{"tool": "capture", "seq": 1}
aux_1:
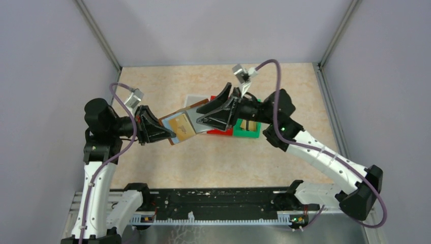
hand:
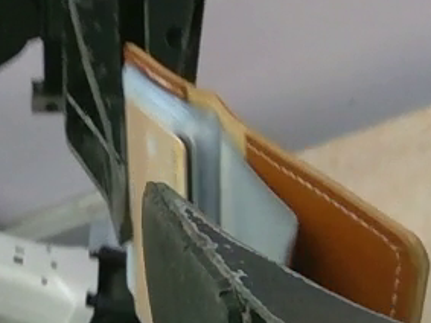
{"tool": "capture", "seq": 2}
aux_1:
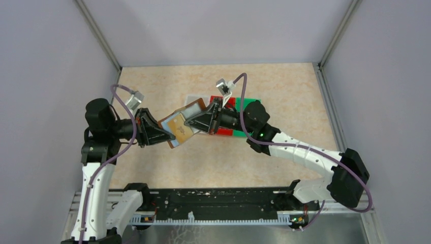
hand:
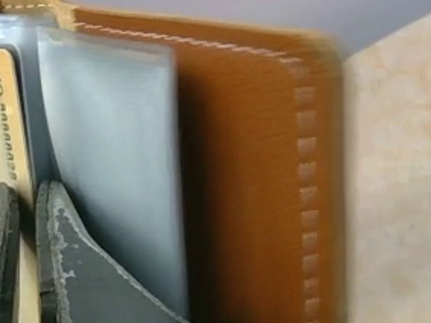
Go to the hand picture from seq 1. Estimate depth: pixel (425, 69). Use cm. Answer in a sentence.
I'd say 81.5 cm.

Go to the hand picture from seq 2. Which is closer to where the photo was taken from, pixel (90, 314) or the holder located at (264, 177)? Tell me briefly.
Looks like pixel (90, 314).

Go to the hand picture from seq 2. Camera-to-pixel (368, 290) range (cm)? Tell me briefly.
Around 52.8 cm.

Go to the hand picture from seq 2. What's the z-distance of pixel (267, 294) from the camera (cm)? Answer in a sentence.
That's 11.7 cm.

